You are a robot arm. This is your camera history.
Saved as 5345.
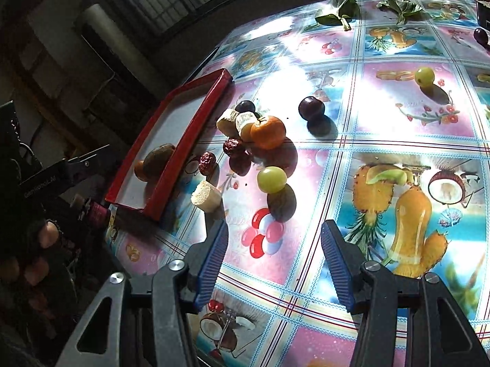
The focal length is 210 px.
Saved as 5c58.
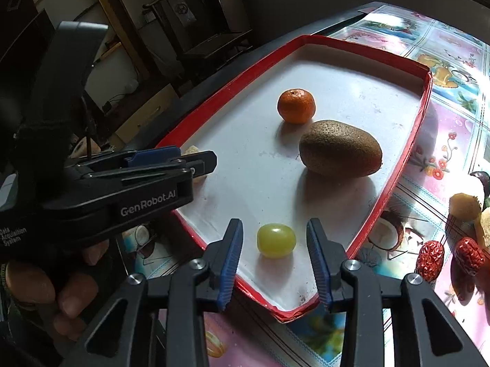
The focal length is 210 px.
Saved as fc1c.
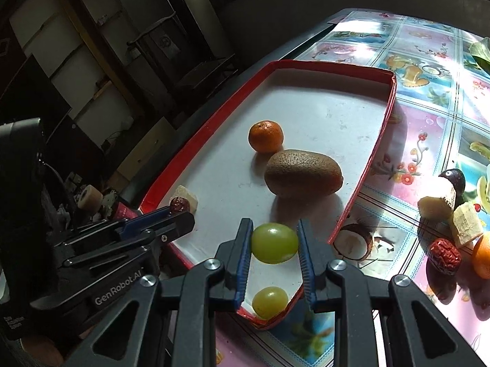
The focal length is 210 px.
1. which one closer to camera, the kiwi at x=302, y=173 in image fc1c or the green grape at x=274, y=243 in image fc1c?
The green grape.
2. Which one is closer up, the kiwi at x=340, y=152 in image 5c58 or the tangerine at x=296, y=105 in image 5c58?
The kiwi is closest.
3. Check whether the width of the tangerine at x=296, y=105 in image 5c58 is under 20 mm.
no
